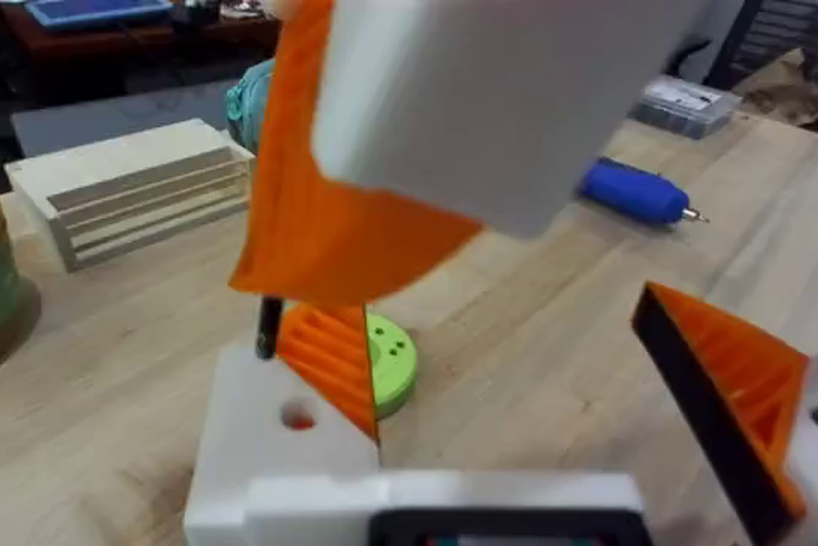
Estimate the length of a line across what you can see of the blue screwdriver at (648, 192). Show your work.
Physical size ≈ 4.5 cm
Edge pixels: (637, 218), (656, 175)
Apparent size = √((656 - 637)² + (218 - 175)²) = 47 px
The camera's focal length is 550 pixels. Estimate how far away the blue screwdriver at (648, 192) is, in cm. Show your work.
Distance = focal length · physical size / apparent size = 550 · 4.5 / 47 = 52.7 cm
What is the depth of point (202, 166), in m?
0.518
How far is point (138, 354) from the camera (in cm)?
38.3
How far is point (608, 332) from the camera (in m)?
0.430
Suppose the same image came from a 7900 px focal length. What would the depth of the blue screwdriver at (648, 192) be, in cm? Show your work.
Distance = focal length · physical size / apparent size = 7900 · 4.5 / 47 = 756.4 cm
